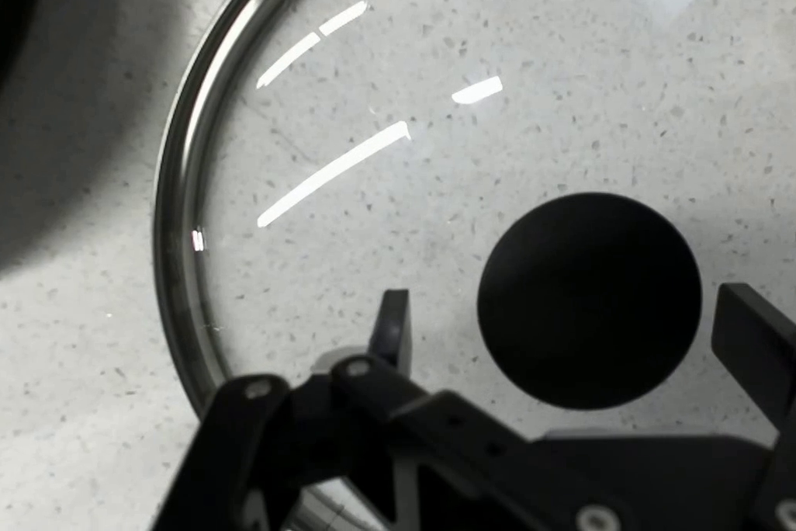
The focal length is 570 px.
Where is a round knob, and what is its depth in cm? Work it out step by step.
Location: (589, 303)
Endpoints: (477, 301), (700, 301)
Size in pixels = 700 - 477 = 223 px
Real size ≈ 5.9 cm
Depth = focal length × real size / size in pixels = 570 × 5.9 / 223 = 15.1 cm
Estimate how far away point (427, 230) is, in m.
0.210
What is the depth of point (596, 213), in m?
0.152
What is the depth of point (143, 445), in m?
0.222
